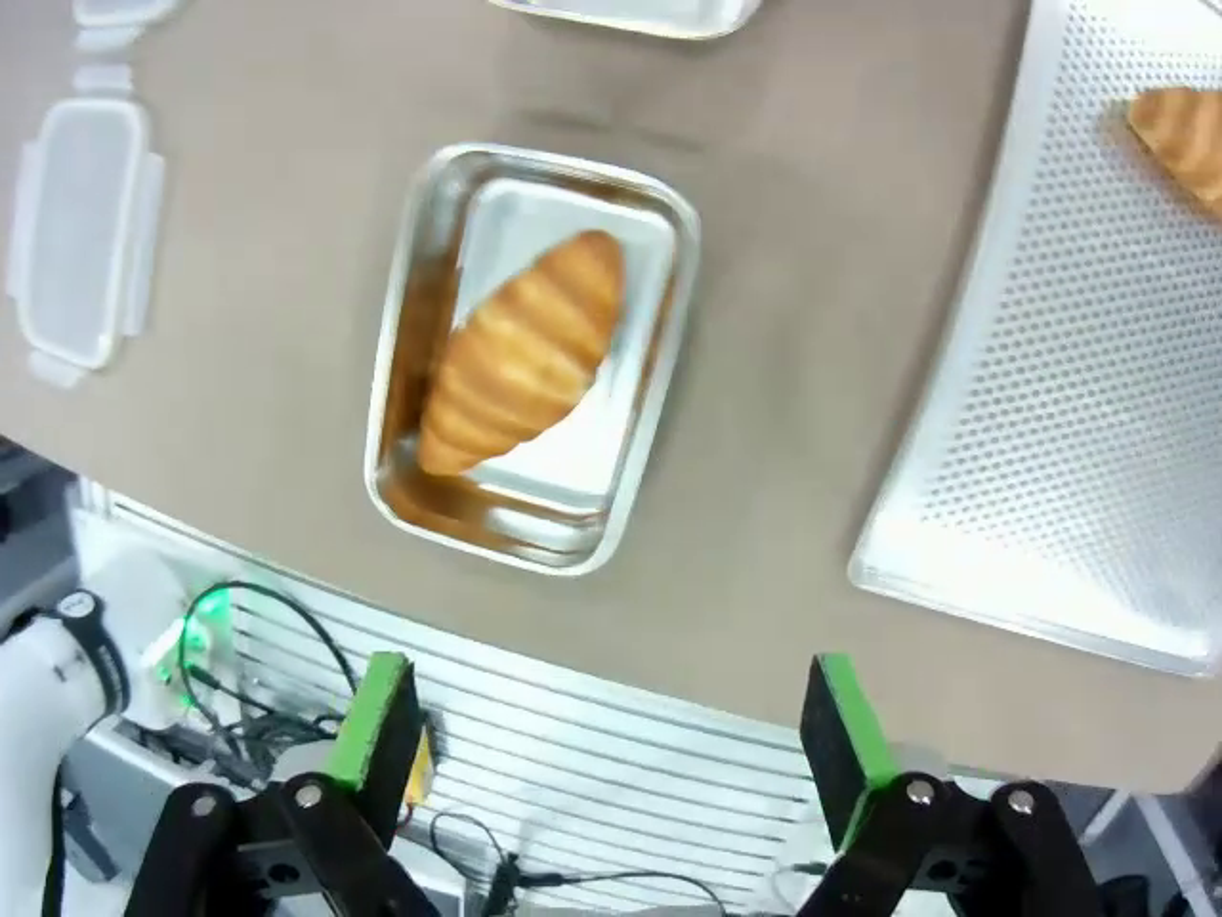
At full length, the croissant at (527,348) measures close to 14 cm.
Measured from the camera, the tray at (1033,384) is 32 cm away.
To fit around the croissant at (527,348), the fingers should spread 6 cm.
